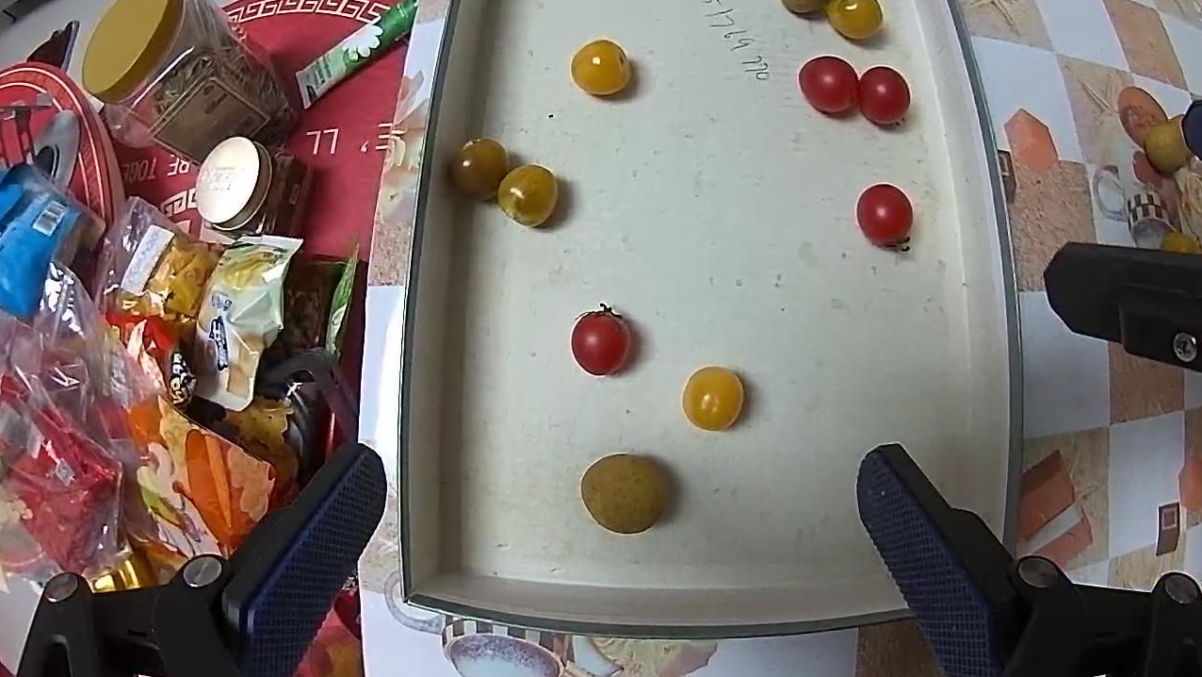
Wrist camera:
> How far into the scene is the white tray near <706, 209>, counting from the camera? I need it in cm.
The white tray near <706, 209> lies at roughly 21.5 centimetres from the camera.
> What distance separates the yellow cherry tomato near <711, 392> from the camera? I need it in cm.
The yellow cherry tomato near <711, 392> appears at a camera distance of 18.5 centimetres.
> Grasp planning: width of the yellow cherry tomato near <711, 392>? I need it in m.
To fit around the yellow cherry tomato near <711, 392>, the fingers should spread 0.020 metres.
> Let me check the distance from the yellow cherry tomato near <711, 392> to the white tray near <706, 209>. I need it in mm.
The white tray near <706, 209> lies at a distance from the yellow cherry tomato near <711, 392> of about 70 millimetres.
